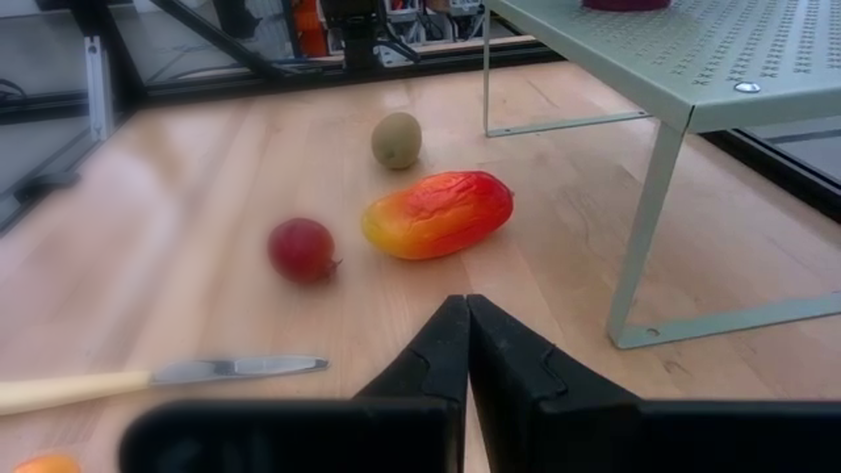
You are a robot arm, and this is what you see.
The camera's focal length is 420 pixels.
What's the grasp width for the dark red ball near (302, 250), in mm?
48
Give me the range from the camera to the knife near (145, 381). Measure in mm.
257
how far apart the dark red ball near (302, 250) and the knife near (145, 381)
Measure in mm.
125
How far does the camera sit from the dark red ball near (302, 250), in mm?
304
